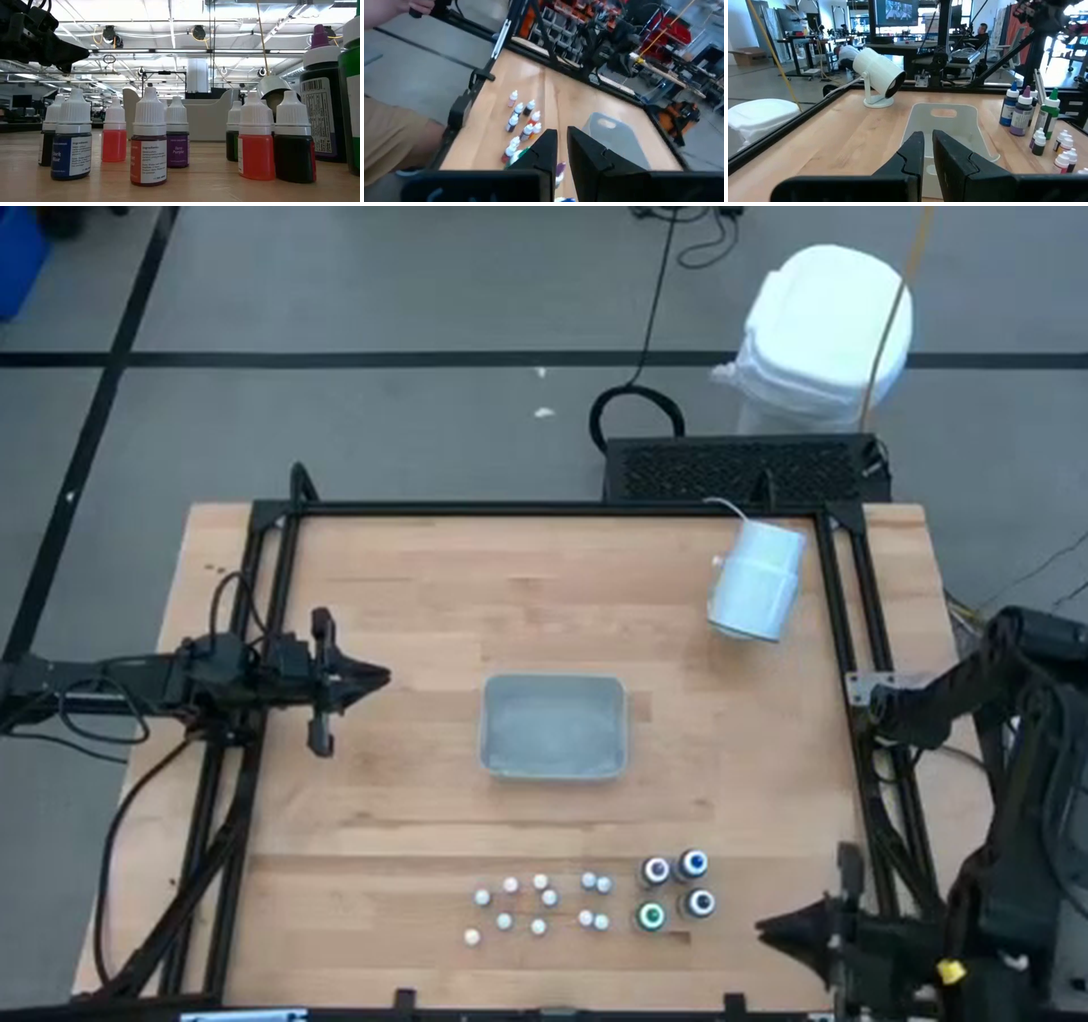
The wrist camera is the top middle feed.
- distance camera the bottles at (512, 123)
Give it in inches. Answer in a sentence.
- The range from the camera to the bottles at (512, 123) is 15.4 inches.
- Would you say the spot at pixel (593, 77) sits under 70 inches away from the camera? (yes/no)
- yes
- What's the camera's distance to the spot at pixel (572, 22)? Give it in inches. Answer in a sentence.
- The spot at pixel (572, 22) has a depth from the camera of 84.5 inches.
